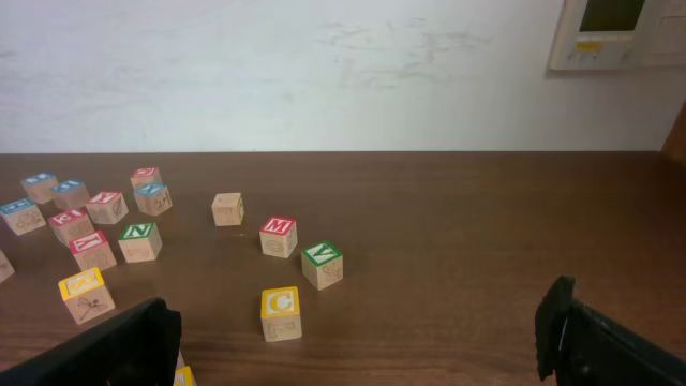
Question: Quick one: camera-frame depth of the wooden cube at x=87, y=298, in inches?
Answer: 11.8

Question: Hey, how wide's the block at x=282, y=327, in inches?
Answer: 1.2

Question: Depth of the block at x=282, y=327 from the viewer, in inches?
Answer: 11.1

